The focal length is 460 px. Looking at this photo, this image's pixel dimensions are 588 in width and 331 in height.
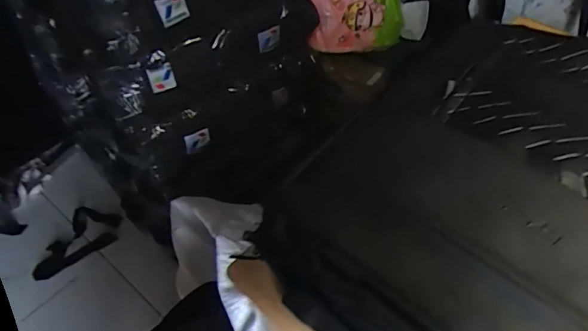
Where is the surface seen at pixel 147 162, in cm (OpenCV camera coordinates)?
(-32.7, -0.7, 102.7)

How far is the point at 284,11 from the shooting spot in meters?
1.105

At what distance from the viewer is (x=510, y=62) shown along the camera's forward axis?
433mm

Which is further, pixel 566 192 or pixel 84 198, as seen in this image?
pixel 84 198

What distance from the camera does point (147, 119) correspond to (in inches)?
40.07

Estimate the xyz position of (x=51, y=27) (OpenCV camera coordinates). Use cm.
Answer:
(-55.8, -31.8, 105.9)

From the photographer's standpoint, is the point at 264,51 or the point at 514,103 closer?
the point at 514,103

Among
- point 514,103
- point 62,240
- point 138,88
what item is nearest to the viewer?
point 514,103

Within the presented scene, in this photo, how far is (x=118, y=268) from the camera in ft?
4.306

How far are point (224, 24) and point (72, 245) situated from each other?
31.76 inches

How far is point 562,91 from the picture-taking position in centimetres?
40.0

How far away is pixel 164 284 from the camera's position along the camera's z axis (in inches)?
51.01

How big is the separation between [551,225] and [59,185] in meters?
1.581

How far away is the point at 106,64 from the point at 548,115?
834mm

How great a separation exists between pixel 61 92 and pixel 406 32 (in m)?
0.927

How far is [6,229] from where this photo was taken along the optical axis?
135.1cm

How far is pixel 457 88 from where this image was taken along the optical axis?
38.8cm

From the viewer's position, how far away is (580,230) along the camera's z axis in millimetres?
306

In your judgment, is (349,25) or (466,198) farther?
(349,25)

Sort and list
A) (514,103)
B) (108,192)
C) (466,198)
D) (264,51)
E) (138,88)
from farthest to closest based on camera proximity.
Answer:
(108,192) → (264,51) → (138,88) → (514,103) → (466,198)

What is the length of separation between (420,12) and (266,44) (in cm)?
43.8

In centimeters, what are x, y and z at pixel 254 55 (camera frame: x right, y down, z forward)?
(-9.5, -26.3, 110.7)

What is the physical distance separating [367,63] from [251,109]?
1.150 ft
